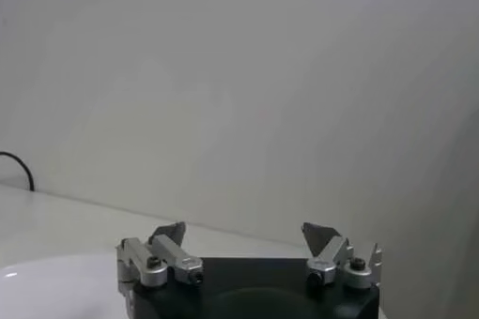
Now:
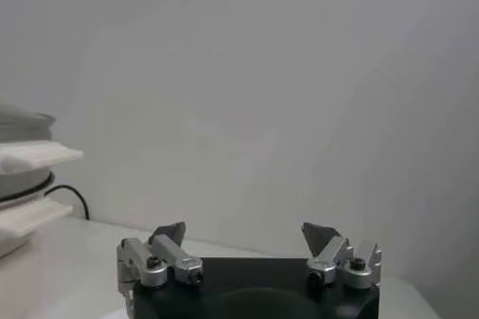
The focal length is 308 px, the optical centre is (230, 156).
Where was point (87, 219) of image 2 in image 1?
[32, 190]
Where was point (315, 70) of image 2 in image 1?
[266, 44]
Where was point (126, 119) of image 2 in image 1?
[75, 87]
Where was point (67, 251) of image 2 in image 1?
out of view
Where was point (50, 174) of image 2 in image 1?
out of view
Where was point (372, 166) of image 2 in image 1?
[319, 143]
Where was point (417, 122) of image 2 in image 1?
[364, 100]
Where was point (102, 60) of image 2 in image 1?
[52, 25]
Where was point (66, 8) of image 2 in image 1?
out of view
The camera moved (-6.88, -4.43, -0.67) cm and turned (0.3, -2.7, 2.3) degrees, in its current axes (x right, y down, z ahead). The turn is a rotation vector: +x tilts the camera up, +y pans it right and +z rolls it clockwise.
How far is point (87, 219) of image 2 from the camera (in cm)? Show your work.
In image 1: (32, 190)
Lens distortion: small
Corrected for the turn = (32, 190) rotated by (-0.3, 2.7, -2.3) degrees = (53, 198)
Shift in x = 53 − 87 = -34 px
Pixels from centre = 53 − 230 = -177 px
Depth = (focal length × move right − pixels from centre × move ahead) ÷ shift = (308 × (-6.88) − (-177) × (-0.67)) ÷ (-34) = (-2119.04 − 118.59) ÷ (-34) = -2237.63 ÷ (-34) = 65.8 cm
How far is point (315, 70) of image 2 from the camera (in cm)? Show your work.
In image 1: (266, 44)
Lens distortion: small
Corrected for the turn = (266, 44) rotated by (-0.3, 2.7, -2.3) degrees = (276, 43)
Shift in x = 276 − 315 = -39 px
Pixels from centre = 276 − 230 = 46 px
Depth = (focal length × move right − pixels from centre × move ahead) ÷ shift = (308 × (-6.88) − 46 × (-0.67)) ÷ (-39) = (-2119.04 − (-30.82)) ÷ (-39) = -2088.22 ÷ (-39) = 53.5 cm
